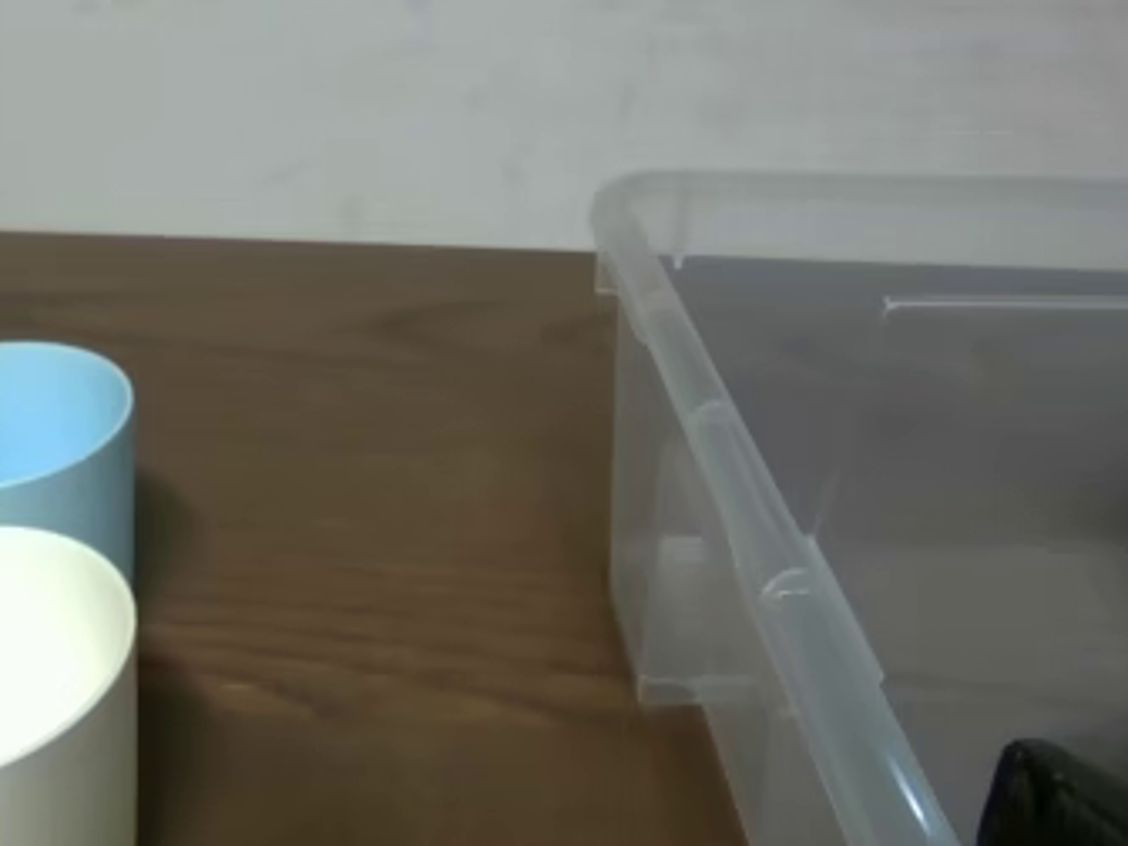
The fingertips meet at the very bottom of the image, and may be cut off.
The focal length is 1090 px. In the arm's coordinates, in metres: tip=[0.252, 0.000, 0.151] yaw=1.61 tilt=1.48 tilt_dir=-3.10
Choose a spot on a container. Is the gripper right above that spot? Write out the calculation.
Container: at (951, 367)
Going straight down, the gripper lands: below the picture
Offset right in the picture ~ 0.168 m
Offset up in the picture ~ 0.245 m
Picture right, in the arm's axes = (cos(yaw), sin(yaw)) = (cos(1.61), sin(1.61)) = (-0.039, 0.999)
Picture up, in the arm's axes = (-sin(yaw), cos(yaw)) = (-0.999, -0.039)
Move = offset right * picture right + offset up * picture up = 0.168 * (-0.039, 0.999) + 0.245 * (-0.999, -0.039) = (-0.251, 0.158) m
Target = tip + move = (0.252, 0.000) + (-0.251, 0.158) = (0.001, 0.158) m
Length of the move = sqrt((-0.251)**2 + 0.158**2) = 0.297 m
Lined up (within 0.02 m)? 0.297 >= 0.02, so no
